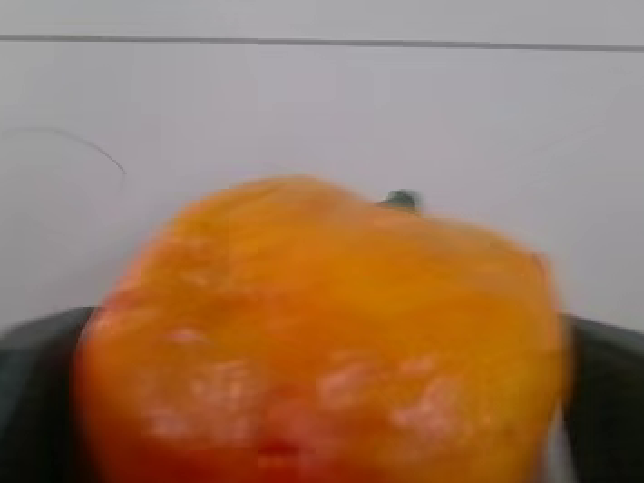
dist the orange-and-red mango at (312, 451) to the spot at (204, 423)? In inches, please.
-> 0.4 inches.
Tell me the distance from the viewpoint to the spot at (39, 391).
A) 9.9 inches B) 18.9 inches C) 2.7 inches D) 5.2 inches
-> C
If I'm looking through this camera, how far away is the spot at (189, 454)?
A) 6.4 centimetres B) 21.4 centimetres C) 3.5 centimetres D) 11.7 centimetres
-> A
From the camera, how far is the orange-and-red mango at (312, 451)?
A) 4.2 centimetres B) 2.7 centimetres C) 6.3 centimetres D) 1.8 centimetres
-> C
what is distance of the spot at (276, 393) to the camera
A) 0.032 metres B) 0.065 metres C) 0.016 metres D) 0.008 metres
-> B
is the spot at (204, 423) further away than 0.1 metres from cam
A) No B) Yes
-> A
